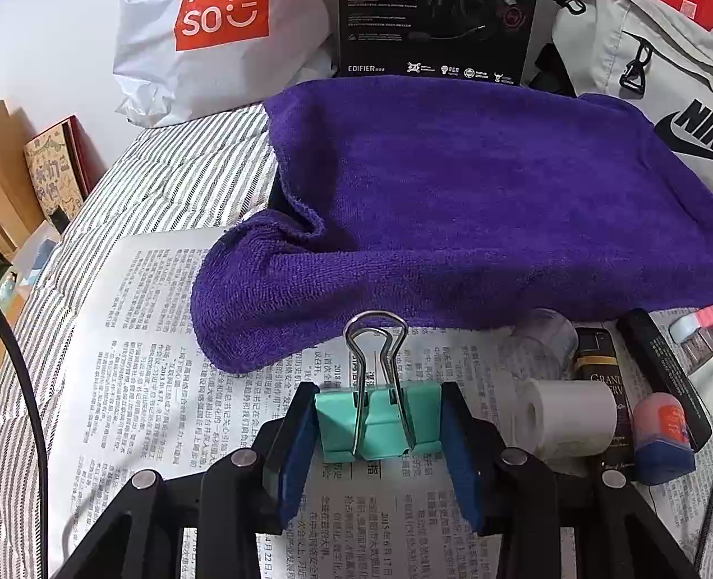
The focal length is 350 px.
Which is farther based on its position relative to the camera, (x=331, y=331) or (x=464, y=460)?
(x=331, y=331)

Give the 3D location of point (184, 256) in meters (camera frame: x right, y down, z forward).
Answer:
(-0.094, -0.019, 0.170)

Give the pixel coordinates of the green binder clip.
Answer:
(378, 423)

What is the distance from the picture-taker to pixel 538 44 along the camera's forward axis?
336 millimetres

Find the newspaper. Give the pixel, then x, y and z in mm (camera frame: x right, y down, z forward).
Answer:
(170, 319), at (-89, 13, 147)

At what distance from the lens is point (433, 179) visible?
20.0cm

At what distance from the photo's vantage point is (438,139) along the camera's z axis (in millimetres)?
233

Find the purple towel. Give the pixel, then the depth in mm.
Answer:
[468, 196], 189 mm

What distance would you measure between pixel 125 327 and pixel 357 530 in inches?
5.58

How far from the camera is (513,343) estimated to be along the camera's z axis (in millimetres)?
135

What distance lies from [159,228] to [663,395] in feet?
0.936

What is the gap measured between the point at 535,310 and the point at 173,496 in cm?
14.3

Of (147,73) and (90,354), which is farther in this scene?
(147,73)

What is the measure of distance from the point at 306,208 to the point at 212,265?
48 mm

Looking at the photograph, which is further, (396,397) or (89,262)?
(89,262)

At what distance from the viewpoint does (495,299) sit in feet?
0.411

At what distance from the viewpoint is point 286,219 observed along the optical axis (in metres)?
0.136

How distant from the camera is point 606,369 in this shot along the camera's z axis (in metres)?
0.113

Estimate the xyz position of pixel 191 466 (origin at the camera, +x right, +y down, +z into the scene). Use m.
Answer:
(-0.064, 0.066, 0.107)

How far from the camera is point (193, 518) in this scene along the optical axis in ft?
0.202
